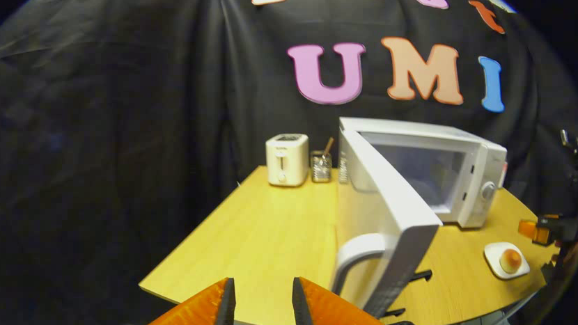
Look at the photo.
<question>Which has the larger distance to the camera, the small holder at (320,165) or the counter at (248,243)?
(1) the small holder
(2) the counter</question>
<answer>1</answer>
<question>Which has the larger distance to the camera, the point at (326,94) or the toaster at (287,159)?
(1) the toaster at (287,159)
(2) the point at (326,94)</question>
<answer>2</answer>
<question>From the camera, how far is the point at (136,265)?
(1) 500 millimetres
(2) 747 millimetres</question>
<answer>1</answer>
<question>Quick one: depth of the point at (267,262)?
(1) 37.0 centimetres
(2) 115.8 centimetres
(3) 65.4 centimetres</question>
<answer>1</answer>
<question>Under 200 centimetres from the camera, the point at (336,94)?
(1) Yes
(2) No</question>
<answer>1</answer>
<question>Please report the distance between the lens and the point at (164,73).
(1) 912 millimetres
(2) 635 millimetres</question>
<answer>2</answer>
